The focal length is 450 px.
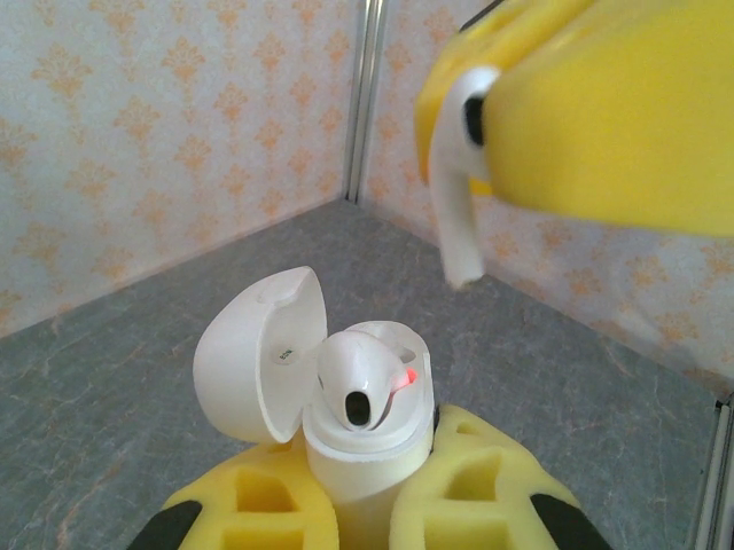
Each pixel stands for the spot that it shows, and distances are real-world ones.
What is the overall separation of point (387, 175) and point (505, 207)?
9.85 inches

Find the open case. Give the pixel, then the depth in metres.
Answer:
[367, 470], 0.063 metres

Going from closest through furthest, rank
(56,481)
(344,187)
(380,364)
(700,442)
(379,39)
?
(380,364)
(56,481)
(700,442)
(379,39)
(344,187)

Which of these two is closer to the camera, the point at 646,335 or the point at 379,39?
the point at 646,335

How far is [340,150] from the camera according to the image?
35.19 inches

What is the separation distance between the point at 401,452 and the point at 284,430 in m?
0.018

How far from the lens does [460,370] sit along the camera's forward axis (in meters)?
0.587

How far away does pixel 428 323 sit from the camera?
653mm

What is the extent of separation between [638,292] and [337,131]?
0.583 m

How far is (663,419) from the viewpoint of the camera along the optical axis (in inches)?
22.07

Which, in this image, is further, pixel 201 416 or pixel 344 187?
pixel 344 187

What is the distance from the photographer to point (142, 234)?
0.641 metres

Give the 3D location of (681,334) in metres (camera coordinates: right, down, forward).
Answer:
(0.474, 0.086, 0.660)

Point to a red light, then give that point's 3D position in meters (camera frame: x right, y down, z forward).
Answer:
[411, 375], at (0.008, 0.017, 0.075)

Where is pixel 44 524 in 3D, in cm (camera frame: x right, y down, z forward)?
(-27.3, 21.4, 38.5)

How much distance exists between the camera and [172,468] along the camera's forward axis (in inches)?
17.21

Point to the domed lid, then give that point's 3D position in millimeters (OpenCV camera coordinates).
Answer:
(247, 355), at (-16, 11, 64)

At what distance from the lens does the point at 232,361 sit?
64 mm

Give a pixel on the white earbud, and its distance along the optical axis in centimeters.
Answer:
(455, 195), 6.8 centimeters

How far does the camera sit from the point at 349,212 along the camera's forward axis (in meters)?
0.890

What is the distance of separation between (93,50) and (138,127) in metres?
0.097
